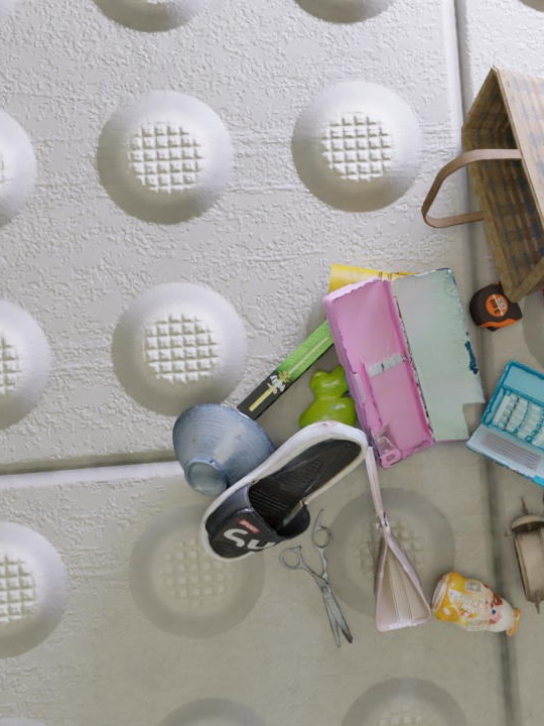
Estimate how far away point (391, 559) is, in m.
1.059
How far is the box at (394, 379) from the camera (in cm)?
111.3
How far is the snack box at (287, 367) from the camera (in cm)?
112.6
